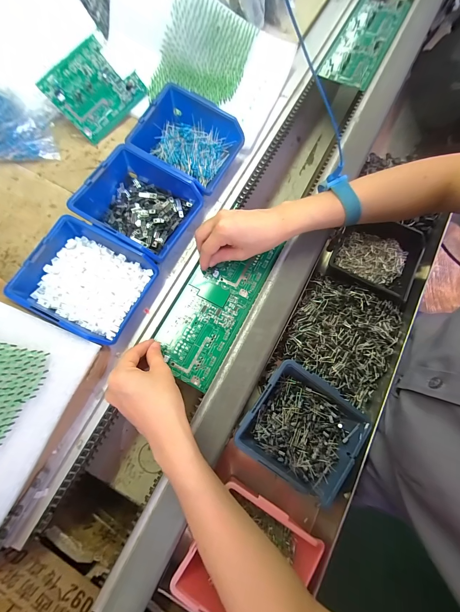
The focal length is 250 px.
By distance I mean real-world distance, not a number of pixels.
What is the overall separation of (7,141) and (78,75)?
14.4 cm

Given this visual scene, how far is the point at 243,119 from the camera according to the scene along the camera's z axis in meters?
0.398

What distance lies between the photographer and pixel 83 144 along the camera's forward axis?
0.408 metres

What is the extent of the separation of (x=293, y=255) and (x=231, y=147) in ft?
0.638

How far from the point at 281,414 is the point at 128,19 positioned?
0.622 metres

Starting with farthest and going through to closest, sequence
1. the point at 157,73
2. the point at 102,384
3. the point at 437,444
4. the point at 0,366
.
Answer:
the point at 157,73 → the point at 102,384 → the point at 0,366 → the point at 437,444

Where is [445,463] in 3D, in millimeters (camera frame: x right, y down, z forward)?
(163, 120, 193)

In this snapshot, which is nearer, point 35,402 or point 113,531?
point 35,402

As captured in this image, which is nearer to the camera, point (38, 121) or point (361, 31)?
point (38, 121)

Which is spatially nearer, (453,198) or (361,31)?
(453,198)

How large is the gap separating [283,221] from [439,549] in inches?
12.33

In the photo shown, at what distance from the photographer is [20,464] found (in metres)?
0.255

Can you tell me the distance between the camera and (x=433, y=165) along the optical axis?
11.54 inches

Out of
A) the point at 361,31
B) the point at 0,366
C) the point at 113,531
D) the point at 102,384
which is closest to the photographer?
the point at 0,366

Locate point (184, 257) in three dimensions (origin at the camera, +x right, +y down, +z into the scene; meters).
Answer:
(-0.064, -0.069, 0.358)

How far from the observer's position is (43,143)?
1.243 ft

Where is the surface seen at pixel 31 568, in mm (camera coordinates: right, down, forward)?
(-224, 296, 287)

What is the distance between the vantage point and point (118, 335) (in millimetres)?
306

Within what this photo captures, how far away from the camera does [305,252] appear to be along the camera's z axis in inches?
14.30

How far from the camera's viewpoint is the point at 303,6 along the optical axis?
1.653ft

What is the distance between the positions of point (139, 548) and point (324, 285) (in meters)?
0.393

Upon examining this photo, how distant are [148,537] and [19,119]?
556mm

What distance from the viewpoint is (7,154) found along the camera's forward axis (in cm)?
37.5
